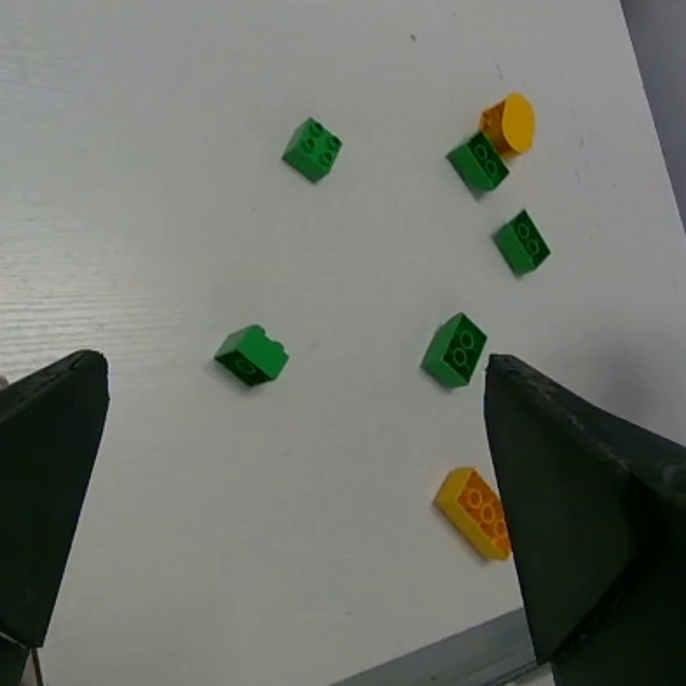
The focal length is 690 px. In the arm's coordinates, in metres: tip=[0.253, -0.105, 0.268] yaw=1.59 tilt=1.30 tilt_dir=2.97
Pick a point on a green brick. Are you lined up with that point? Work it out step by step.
Green brick: at (456, 349)
Going straight down, the gripper lands at: (21, 468)
Error right in the picture: about 0.287 m
Error up in the picture: about 0.104 m
Picture right, in the arm's axes = (cos(yaw), sin(yaw)) = (cos(1.59), sin(1.59)) = (-0.019, 1.000)
Picture up, in the arm's axes = (-sin(yaw), cos(yaw)) = (-1.000, -0.019)
Move = error right * picture right + error up * picture up = 0.287 * (-0.019, 1.000) + 0.104 * (-1.000, -0.019) = (-0.109, 0.285) m
Goal = tip + move = (0.253, -0.105) + (-0.109, 0.285) = (0.144, 0.180) m
Distance to move = sqrt((-0.109)^2 + 0.285^2) = 0.305 m
Lined up (within 0.02 m)? 0.305 >= 0.02, so no
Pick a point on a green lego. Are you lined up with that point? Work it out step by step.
Green lego: at (313, 149)
Going straight down, the gripper lands at: (21, 468)
Error right in the picture: about 0.155 m
Error up in the picture: about 0.228 m
Picture right, in the arm's axes = (cos(yaw), sin(yaw)) = (cos(1.59), sin(1.59)) = (-0.019, 1.000)
Picture up, in the arm's axes = (-sin(yaw), cos(yaw)) = (-1.000, -0.019)
Move = error right * picture right + error up * picture up = 0.155 * (-0.019, 1.000) + 0.228 * (-1.000, -0.019) = (-0.231, 0.151) m
Goal = tip + move = (0.253, -0.105) + (-0.231, 0.151) = (0.022, 0.046) m
Distance to move = sqrt((-0.231)^2 + 0.151^2) = 0.276 m
Lined up (within 0.02 m)? 0.276 >= 0.02, so no
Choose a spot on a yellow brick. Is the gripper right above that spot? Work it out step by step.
Yellow brick: at (466, 501)
Going straight down, the gripper lands at: (21, 468)
Error right in the picture: about 0.294 m
Error up in the picture: about -0.006 m
Picture right, in the arm's axes = (cos(yaw), sin(yaw)) = (cos(1.59), sin(1.59)) = (-0.019, 1.000)
Picture up, in the arm's axes = (-sin(yaw), cos(yaw)) = (-1.000, -0.019)
Move = error right * picture right + error up * picture up = 0.294 * (-0.019, 1.000) + (-0.006) * (-1.000, -0.019) = (0.000, 0.294) m
Goal = tip + move = (0.253, -0.105) + (0.000, 0.294) = (0.253, 0.189) m
Distance to move = sqrt(0.000^2 + 0.294^2) = 0.294 m
Lined up (within 0.02 m)? 0.294 >= 0.02, so no
